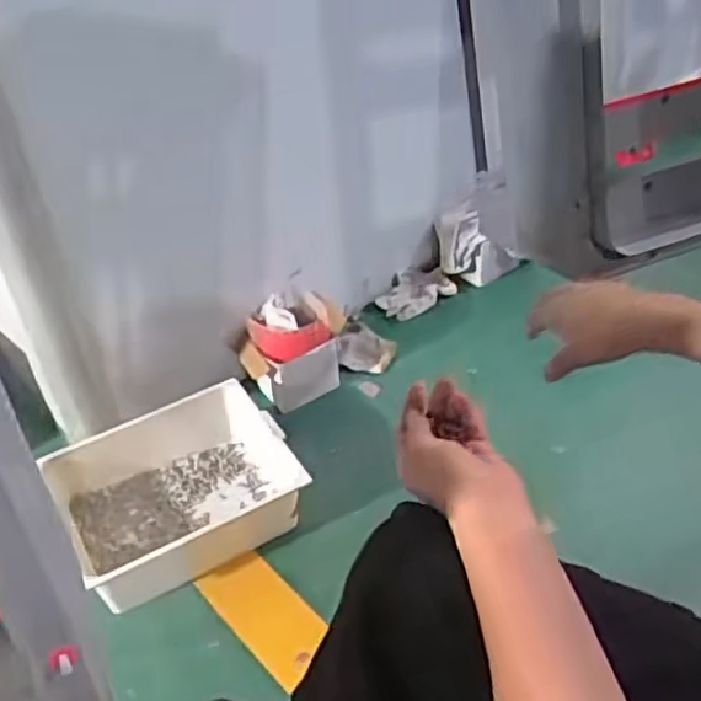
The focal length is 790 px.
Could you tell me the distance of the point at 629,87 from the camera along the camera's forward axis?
2063 millimetres

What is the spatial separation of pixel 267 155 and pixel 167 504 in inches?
24.88

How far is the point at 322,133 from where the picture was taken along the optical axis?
1462mm

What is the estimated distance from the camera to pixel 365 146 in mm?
1536

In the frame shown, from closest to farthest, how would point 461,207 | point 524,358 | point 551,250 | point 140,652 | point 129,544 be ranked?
point 551,250
point 140,652
point 129,544
point 524,358
point 461,207

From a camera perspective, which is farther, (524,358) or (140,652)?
(524,358)

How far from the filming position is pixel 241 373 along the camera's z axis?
1.50 meters

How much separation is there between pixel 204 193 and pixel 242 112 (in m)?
0.15

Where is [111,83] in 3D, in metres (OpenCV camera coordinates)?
(-0.339, -0.378, 1.124)

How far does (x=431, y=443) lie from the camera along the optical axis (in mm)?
535

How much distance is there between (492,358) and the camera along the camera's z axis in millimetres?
1479

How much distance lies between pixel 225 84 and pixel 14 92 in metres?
0.34

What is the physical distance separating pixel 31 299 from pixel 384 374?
0.63 metres

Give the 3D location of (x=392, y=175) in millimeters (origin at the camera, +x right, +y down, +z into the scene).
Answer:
(84, -347, 1590)

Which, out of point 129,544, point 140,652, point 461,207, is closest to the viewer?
point 140,652

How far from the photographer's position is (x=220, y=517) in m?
1.25

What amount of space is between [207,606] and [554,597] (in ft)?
2.60

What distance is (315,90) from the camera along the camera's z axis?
4.570 ft

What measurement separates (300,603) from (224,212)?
2.258 ft

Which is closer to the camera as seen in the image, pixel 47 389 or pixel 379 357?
pixel 47 389

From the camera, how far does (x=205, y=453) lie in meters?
1.36

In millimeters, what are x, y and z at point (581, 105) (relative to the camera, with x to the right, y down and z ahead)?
(211, -224, 744)

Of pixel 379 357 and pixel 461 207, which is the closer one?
pixel 379 357
